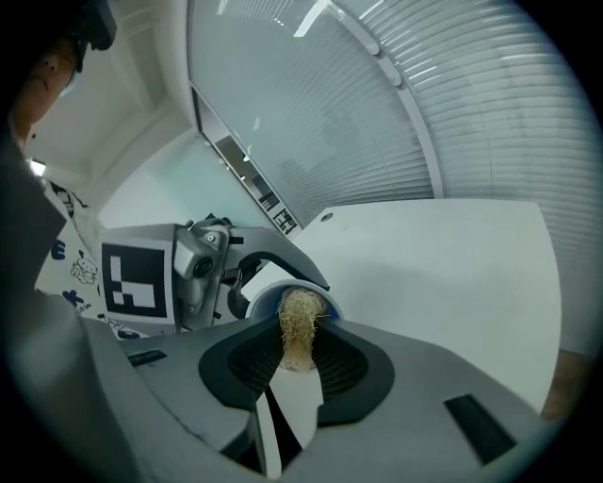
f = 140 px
1. I want to know how far the point at (353, 240) is from the camera. In m, please.
It's about 0.392 metres away.
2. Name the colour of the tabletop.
White
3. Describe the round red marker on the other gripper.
The marker on the other gripper is square and black and white, not round and red.
4. What's the range from the camera to the straw-coloured scrubber seen at (298, 326)? In m, please.
0.091 metres.
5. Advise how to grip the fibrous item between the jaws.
Squeeze it gently but firmly
6. Q: distance between the point at (221, 129) and the point at (232, 125)? In m, please.
approx 1.198 metres
7. Could you work out the distance between the straw-coloured scrubber seen at (298, 326) and the point at (181, 228)? In m, please.
Around 0.114 metres.
